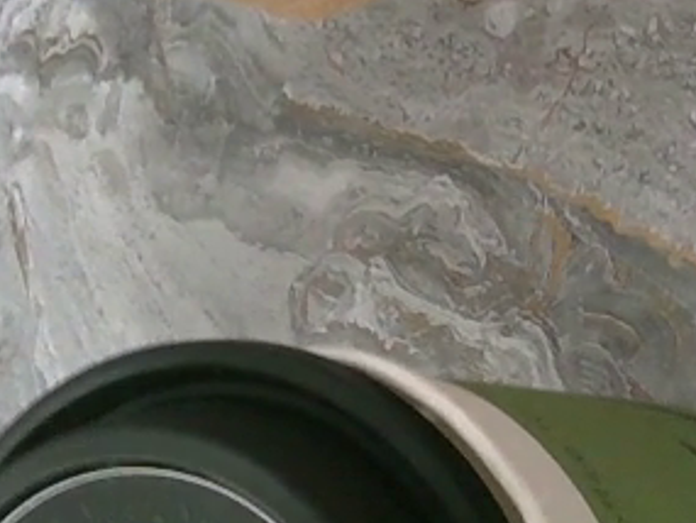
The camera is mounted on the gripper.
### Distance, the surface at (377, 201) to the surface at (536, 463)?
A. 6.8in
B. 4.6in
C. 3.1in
A. 6.8in

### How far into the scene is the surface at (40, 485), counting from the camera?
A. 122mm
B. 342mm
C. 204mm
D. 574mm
A. 122mm

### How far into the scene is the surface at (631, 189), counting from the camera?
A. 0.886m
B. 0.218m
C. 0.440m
B. 0.218m

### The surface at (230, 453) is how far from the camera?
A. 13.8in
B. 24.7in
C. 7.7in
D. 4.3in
D. 4.3in

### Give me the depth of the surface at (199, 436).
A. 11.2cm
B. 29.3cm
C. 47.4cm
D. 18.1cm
A. 11.2cm

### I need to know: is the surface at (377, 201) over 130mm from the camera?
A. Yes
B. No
A. Yes

